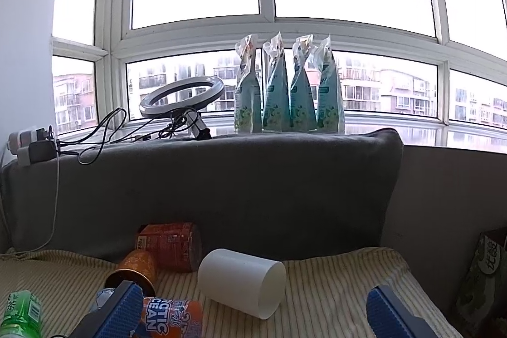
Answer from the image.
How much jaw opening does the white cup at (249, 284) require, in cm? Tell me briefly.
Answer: I'd estimate 6.6 centimetres.
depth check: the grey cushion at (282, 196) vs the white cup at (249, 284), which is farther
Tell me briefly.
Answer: That's the grey cushion.
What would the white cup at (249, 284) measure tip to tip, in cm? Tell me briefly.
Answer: I'd say 11.3 centimetres.
